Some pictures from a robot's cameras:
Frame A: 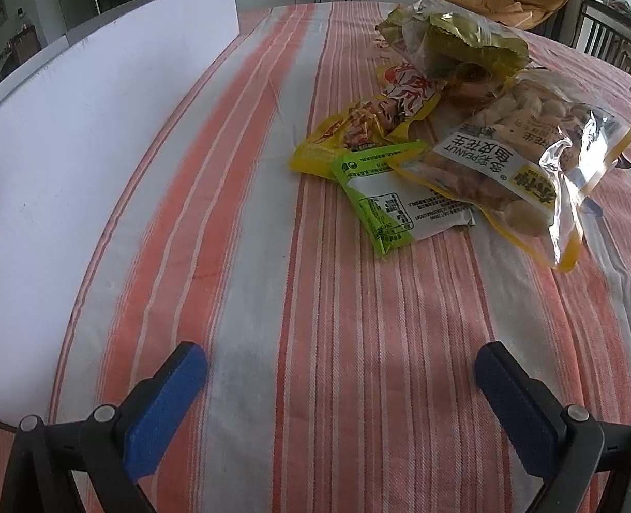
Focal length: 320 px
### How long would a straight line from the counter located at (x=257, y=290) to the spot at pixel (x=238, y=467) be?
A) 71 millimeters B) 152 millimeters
A

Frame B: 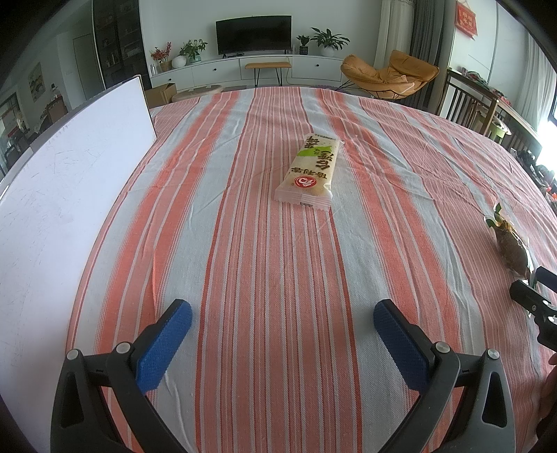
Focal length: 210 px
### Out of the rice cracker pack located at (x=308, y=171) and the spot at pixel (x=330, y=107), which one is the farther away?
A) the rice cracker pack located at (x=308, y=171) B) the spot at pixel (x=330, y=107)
B

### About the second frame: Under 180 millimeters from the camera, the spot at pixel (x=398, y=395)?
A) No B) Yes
B

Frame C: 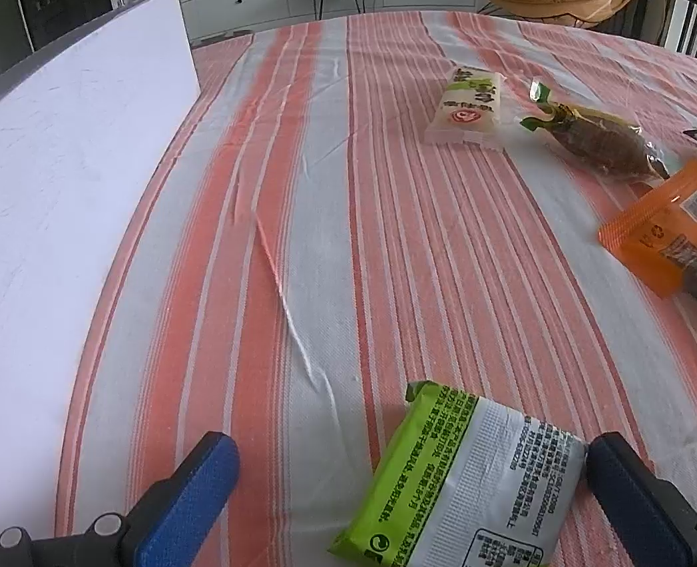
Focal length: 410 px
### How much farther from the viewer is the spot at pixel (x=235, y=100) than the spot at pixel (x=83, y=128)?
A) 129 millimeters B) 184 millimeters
A

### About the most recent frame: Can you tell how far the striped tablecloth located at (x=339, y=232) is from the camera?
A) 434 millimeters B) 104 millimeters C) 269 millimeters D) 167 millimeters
D

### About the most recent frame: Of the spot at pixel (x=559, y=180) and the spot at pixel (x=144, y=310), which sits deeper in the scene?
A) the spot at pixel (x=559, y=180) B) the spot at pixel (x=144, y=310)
A

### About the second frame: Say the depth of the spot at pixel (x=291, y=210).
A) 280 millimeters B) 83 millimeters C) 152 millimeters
C

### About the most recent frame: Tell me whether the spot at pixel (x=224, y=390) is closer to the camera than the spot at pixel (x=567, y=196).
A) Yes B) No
A

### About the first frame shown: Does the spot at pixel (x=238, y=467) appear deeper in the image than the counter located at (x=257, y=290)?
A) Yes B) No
B

